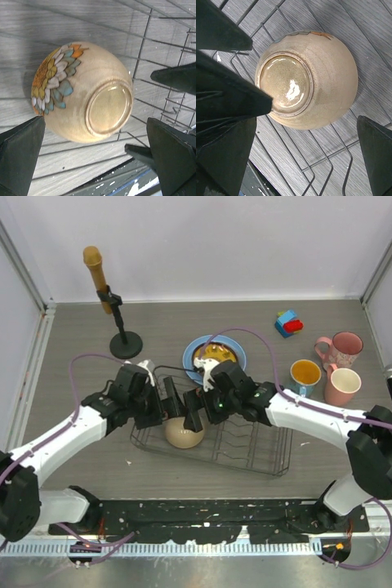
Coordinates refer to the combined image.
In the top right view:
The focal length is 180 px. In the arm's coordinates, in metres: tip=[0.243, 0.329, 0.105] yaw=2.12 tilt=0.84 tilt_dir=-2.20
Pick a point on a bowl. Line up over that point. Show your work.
Bowl: pixel (308, 79)
Spot straight below the gripper: (312, 114)
Gap right in the picture ~ 0.001 m
Gap up in the picture ~ 0.034 m
Picture right, in the arm's axes = (cos(yaw), sin(yaw)) = (cos(2.12), sin(2.12)) = (-0.522, 0.853)
Picture up, in the arm's axes = (-sin(yaw), cos(yaw)) = (-0.853, -0.522)
Move = gap right * picture right + gap up * picture up = 0.001 * (-0.522, 0.853) + 0.034 * (-0.853, -0.522) = (-0.030, -0.017) m
Target = tip + move = (0.243, 0.329) + (-0.030, -0.017) = (0.213, 0.312) m
Length of the move = sqrt((-0.030)**2 + (-0.017)**2) = 0.034 m
Lined up to begin with (within 0.02 m)? 0.034 >= 0.02, so no
